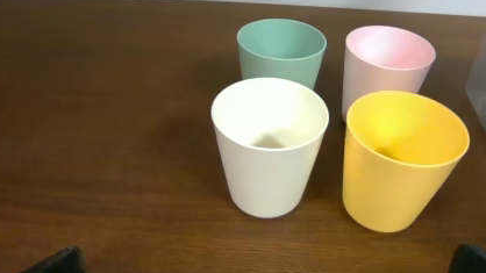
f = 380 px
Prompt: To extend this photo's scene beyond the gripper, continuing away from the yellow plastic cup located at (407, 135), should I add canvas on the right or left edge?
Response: Left.

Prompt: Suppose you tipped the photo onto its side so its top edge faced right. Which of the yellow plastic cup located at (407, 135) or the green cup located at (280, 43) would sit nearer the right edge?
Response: The green cup.

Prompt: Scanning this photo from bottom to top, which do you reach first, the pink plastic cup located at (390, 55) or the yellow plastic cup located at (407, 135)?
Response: The yellow plastic cup.

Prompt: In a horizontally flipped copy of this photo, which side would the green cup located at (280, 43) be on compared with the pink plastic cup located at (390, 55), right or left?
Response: Right.

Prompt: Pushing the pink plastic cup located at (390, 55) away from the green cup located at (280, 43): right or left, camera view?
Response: Right.

